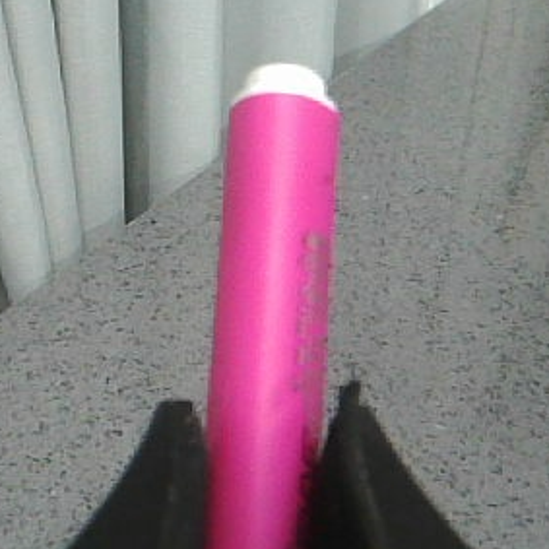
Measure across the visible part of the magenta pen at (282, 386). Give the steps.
Actual size ≈ 1.3 cm
Endpoints: (210, 383), (324, 389)
Apparent size = √((324 − 210)² + (389 − 383)²) = 114 px
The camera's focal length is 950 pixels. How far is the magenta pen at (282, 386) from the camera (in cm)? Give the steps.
Depth = focal length × actual size ÷ apparent size = 950 × 1.3 ÷ 114 = 10.8 cm
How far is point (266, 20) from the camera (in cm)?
53.8
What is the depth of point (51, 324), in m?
0.379
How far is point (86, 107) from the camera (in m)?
0.432
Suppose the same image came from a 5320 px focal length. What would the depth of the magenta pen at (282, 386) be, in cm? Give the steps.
Depth = focal length × actual size ÷ apparent size = 5320 × 1.3 ÷ 114 = 60.7 cm
